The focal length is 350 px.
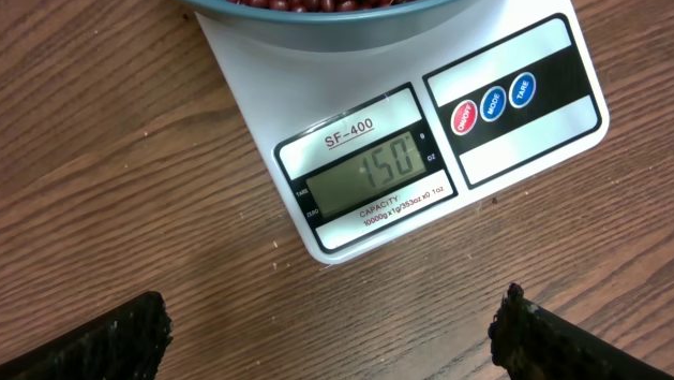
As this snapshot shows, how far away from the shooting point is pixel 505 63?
6.04 inches

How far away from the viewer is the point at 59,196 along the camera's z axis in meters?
0.180

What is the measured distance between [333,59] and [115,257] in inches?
5.84

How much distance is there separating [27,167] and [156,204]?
2.80 inches

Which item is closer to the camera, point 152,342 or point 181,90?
point 152,342

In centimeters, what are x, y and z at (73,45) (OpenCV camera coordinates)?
(-13.6, -7.4, 17.9)

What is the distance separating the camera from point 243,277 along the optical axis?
178 millimetres

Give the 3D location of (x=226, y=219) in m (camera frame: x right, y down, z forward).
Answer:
(-0.056, 0.015, 0.178)

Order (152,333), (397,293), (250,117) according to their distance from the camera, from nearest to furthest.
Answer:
(152,333)
(250,117)
(397,293)

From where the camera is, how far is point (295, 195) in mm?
159

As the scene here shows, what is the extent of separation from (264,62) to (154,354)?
0.390 ft

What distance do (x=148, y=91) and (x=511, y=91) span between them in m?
0.177

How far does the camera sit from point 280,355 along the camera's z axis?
0.178m

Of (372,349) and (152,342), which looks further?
(372,349)

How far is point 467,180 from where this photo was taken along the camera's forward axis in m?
0.160

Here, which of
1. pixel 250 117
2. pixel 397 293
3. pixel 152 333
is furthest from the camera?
pixel 397 293

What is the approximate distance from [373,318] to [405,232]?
50 millimetres

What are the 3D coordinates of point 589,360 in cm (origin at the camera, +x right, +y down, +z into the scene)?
(4.8, 3.2, 6.4)

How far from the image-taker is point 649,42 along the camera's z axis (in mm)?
171

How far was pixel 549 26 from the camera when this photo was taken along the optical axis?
151mm

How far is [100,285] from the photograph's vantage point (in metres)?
0.180

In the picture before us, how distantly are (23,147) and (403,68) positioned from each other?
0.197 meters

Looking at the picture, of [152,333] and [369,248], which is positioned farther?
[369,248]
